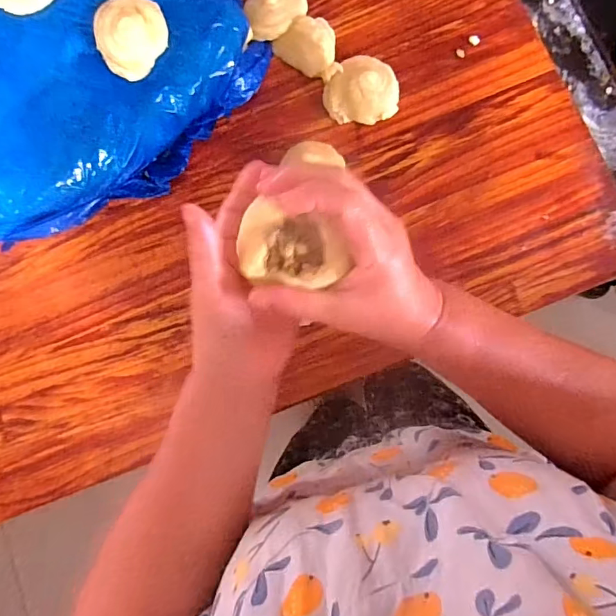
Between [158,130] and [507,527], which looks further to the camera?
[158,130]

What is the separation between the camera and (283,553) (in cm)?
26.4

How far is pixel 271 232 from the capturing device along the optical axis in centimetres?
28.2

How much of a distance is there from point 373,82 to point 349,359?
32.3 cm

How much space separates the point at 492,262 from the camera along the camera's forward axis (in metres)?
0.534

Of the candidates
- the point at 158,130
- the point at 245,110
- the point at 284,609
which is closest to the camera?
the point at 284,609

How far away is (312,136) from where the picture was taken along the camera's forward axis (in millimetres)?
547

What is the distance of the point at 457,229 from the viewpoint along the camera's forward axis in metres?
0.538

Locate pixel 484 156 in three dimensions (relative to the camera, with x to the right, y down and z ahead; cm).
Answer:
(20.9, -18.2, 53.3)

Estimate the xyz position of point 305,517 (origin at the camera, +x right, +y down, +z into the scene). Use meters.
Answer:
(-0.002, 0.120, 0.287)

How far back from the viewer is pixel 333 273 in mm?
279

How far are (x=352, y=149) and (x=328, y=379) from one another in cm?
27.4

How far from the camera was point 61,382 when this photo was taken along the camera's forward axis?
55.8cm

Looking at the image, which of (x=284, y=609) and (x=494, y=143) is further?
(x=494, y=143)

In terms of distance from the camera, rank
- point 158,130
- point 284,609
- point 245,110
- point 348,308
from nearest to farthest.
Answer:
point 284,609 → point 348,308 → point 158,130 → point 245,110

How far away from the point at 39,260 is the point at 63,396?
17.0 centimetres

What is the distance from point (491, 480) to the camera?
273 mm

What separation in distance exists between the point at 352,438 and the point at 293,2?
506 millimetres

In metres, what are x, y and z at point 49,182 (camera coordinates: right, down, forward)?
(-0.293, -0.144, 0.494)

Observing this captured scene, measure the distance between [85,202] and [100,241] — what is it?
5.2cm

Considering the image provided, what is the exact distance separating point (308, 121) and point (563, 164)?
303 mm

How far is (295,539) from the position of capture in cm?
27.1

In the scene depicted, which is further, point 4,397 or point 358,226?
point 4,397
